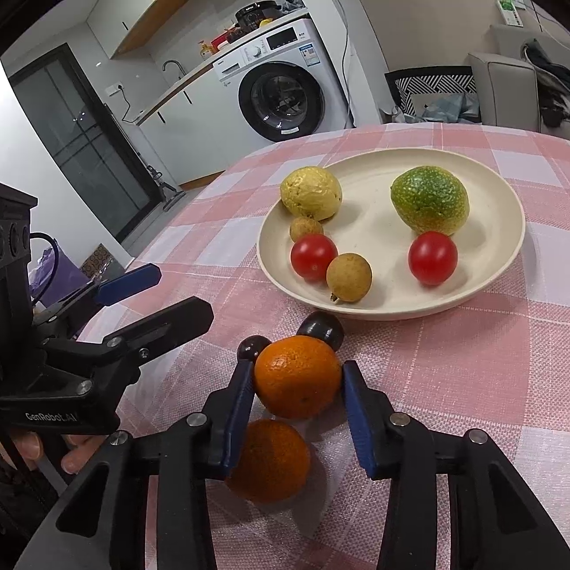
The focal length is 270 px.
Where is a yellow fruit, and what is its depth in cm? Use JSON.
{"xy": [311, 191], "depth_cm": 19.1}
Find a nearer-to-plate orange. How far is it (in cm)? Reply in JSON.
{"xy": [297, 377], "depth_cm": 10.4}
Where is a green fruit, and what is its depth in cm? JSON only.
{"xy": [429, 200], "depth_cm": 13.4}
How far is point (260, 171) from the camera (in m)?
0.386
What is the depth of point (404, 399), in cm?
11.5
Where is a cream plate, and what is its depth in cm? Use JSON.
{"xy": [504, 246], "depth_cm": 12.4}
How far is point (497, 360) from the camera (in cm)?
10.4
